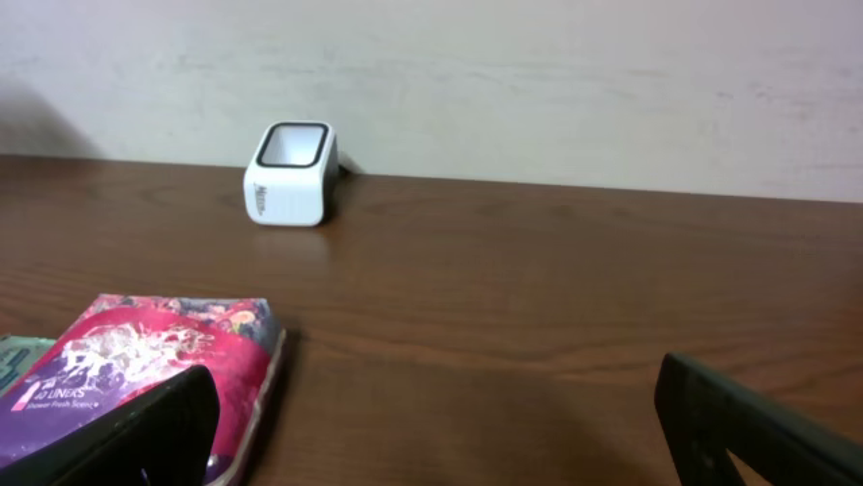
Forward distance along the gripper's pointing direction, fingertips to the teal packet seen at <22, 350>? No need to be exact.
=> 6 in
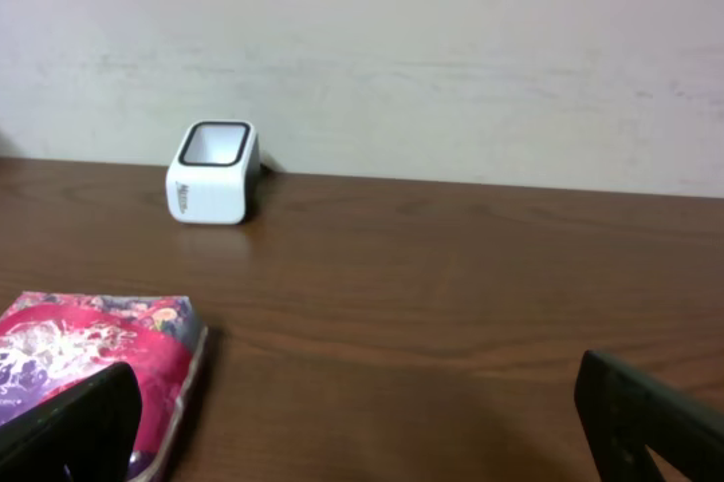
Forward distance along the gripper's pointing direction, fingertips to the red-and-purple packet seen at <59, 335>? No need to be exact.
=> 5 in
